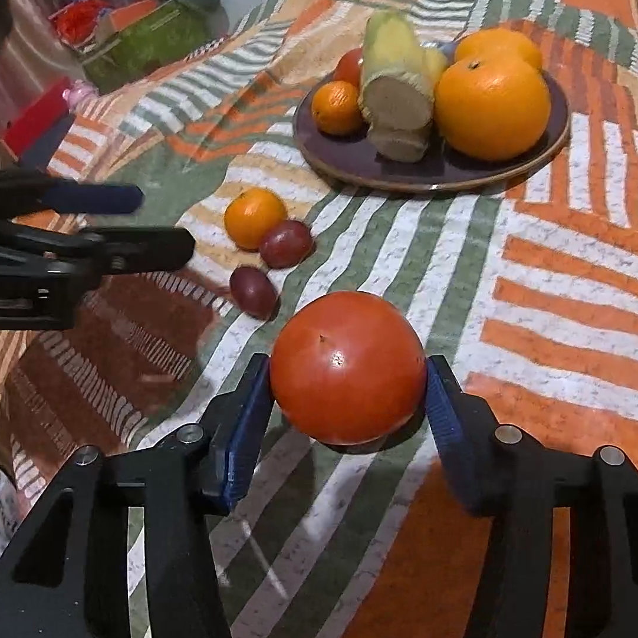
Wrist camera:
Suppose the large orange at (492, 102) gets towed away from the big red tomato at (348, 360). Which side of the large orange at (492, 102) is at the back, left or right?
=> Left
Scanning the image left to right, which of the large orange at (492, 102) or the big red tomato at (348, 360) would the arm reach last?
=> The large orange
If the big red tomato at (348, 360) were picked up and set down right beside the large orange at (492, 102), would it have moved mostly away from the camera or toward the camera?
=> Away from the camera
